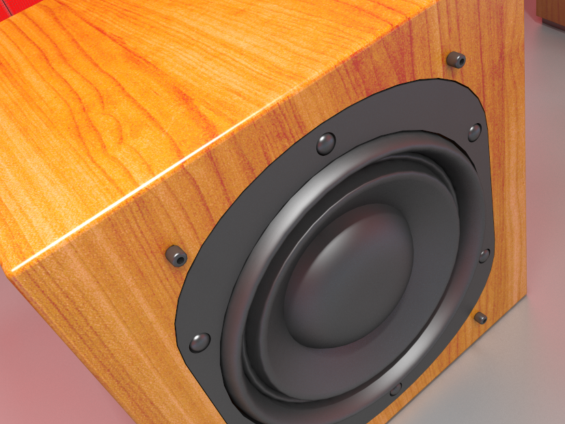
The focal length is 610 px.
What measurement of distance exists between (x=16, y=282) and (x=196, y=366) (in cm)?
13

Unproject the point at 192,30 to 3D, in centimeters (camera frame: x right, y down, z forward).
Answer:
(-6, -12, 42)

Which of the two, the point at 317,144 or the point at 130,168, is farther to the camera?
the point at 317,144

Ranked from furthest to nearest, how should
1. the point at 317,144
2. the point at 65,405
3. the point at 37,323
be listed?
the point at 37,323
the point at 65,405
the point at 317,144

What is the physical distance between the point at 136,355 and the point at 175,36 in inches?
8.4

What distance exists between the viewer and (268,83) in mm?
336

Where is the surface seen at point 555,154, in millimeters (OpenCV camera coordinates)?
(339, -71, 746)

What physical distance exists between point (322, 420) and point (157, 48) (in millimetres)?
304

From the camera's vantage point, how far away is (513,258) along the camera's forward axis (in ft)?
1.84

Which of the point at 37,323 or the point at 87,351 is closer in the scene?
the point at 87,351

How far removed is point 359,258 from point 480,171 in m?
0.13

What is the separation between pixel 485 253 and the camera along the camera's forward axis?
20.5 inches

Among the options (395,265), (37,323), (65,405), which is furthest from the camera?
(37,323)

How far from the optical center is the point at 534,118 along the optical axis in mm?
806

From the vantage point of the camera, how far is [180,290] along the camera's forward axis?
1.12 ft

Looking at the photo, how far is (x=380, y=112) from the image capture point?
37 cm

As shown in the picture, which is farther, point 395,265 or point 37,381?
point 37,381

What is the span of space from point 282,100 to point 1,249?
158 mm

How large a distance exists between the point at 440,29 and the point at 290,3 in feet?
0.33

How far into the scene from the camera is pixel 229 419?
1.36ft

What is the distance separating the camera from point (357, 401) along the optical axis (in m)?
0.50

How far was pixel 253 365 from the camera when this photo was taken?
0.42m

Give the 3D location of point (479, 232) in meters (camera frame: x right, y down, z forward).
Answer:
(0.16, 0.02, 0.49)
